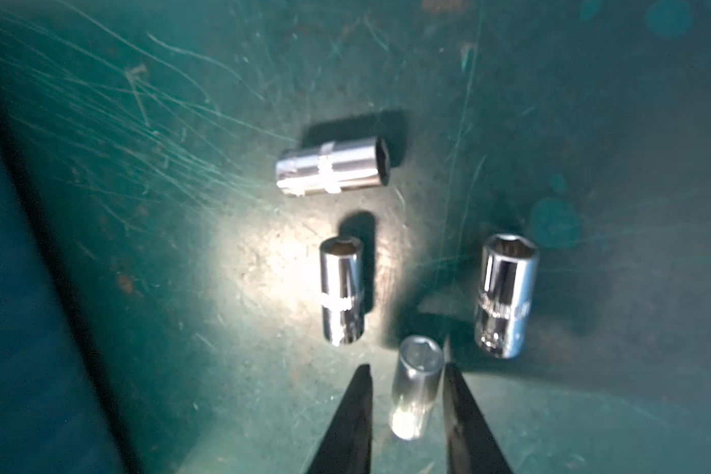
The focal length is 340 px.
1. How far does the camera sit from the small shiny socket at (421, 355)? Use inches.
Approx. 3.7 inches.
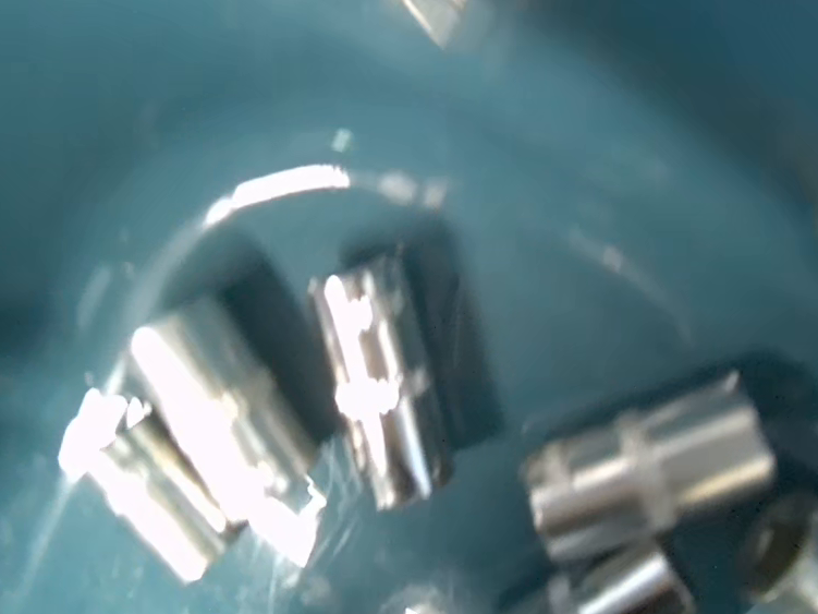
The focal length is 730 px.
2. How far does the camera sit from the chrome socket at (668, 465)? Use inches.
Approx. 3.3 inches.
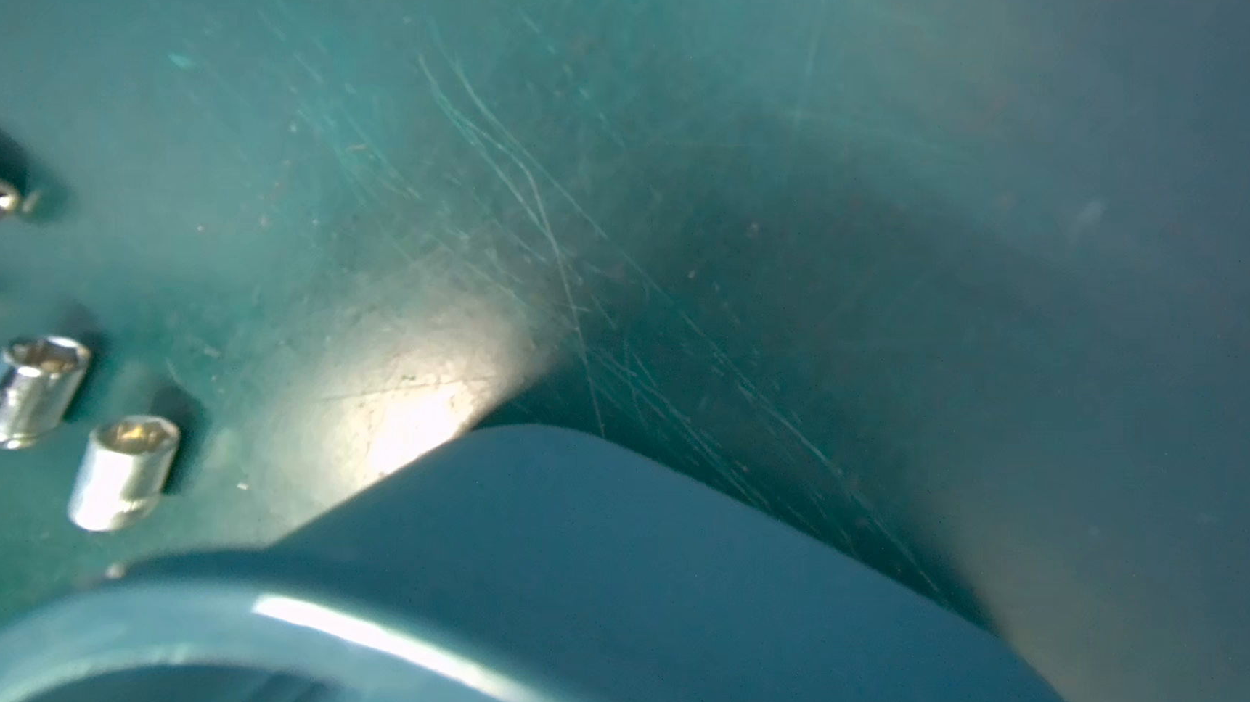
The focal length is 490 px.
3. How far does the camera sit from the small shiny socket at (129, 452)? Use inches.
Approx. 4.2 inches.
